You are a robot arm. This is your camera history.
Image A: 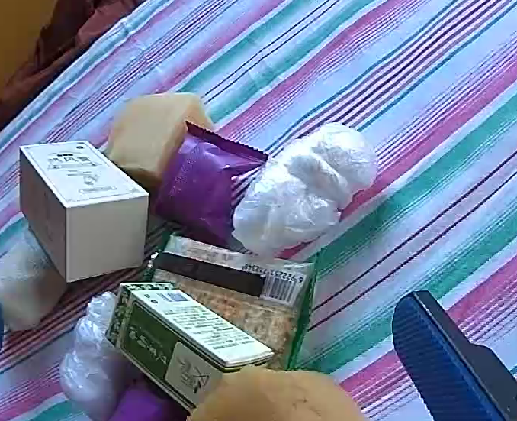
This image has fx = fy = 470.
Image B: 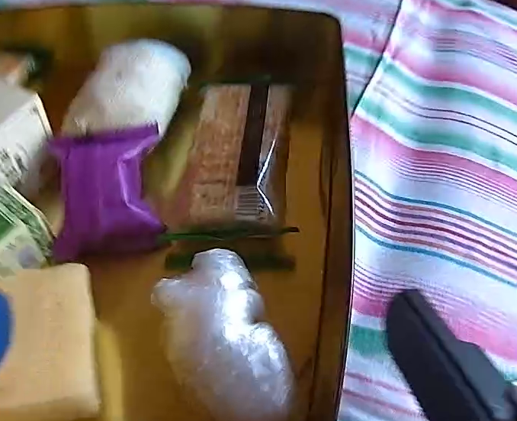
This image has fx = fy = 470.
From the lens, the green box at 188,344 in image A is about 176 mm away.
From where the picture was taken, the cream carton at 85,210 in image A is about 238 mm away.
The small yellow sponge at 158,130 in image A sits 275 mm from the camera.
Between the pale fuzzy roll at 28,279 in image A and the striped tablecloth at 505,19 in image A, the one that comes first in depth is the striped tablecloth.
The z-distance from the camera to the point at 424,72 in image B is 308 mm.
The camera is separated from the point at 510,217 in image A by 188 mm.
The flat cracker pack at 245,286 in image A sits 211 mm from the camera.
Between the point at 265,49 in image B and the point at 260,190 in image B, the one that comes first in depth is the point at 260,190 in image B.
